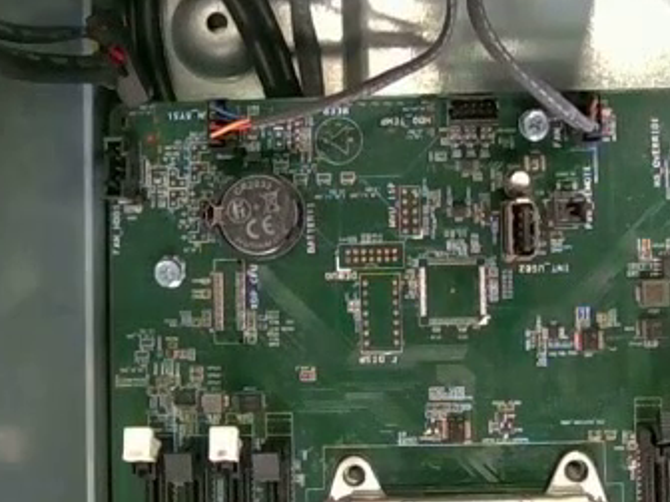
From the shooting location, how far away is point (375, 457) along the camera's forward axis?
20.3 cm

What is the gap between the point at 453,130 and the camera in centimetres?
20.1

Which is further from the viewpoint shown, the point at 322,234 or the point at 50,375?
the point at 322,234

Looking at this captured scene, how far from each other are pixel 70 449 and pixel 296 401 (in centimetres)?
5.5

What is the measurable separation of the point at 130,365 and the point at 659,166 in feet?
0.47

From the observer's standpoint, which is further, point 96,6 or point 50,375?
point 96,6

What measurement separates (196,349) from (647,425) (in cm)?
11.5

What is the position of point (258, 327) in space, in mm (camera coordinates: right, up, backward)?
(-19, -19, -205)

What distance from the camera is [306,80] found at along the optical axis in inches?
8.60

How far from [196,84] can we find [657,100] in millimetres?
124

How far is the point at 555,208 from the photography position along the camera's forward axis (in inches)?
7.73

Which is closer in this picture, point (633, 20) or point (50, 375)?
point (50, 375)

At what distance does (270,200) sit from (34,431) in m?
0.07

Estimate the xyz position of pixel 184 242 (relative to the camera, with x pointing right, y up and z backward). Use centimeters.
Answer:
(-3.8, 0.2, -20.7)

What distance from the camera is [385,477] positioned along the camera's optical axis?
202mm

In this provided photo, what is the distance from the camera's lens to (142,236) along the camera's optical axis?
20.8 centimetres

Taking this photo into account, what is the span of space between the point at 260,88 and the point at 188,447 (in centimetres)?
9.7

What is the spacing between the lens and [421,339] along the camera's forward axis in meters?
0.20

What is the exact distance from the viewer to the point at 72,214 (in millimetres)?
194

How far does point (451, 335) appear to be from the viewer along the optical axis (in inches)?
7.91

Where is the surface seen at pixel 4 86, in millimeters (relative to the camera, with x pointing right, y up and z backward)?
(-67, 34, -164)
